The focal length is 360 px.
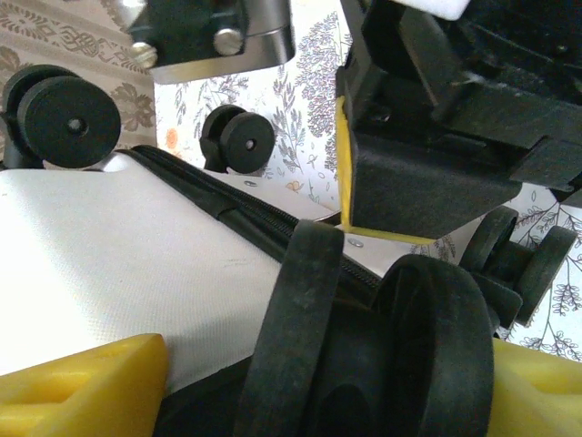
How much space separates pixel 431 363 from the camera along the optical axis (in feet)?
0.199

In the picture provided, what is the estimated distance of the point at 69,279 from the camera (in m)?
0.119

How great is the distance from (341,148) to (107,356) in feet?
0.316

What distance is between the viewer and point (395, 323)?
0.267 ft

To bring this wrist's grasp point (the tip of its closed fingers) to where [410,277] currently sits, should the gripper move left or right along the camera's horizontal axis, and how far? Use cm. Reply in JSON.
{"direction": "right", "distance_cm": 2.5}

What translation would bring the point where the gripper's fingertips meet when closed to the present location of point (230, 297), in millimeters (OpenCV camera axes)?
(-25, -6, 36)

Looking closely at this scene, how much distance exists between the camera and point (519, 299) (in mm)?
175

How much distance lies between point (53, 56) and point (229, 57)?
465 millimetres

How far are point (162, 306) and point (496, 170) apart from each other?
0.117 meters

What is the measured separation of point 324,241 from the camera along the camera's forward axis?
7.3cm

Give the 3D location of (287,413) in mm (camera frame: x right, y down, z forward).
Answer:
(-1, 31, 57)

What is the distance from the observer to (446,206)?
0.388ft

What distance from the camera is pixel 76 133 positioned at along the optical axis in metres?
0.223

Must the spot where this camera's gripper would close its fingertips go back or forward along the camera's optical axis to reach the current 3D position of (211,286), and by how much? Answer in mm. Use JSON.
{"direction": "forward", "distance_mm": 39}

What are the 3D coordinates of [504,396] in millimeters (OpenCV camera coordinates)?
(38, 32, 63)

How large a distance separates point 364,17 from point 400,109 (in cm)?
2.8

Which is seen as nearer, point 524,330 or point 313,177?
point 524,330

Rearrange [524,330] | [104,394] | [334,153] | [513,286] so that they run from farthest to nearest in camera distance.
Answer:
[334,153]
[524,330]
[513,286]
[104,394]

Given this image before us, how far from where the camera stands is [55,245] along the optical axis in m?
0.133

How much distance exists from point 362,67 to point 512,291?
0.473ft

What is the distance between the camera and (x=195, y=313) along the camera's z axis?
11.7 centimetres

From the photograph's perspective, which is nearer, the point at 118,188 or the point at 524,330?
the point at 118,188

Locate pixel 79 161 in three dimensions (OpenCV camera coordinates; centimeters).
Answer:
(-14.0, -3.8, 22.9)

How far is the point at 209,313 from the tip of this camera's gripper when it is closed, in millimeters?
39

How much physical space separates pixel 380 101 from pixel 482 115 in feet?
0.119

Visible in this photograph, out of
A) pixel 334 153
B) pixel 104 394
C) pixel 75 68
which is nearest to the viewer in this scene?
pixel 104 394
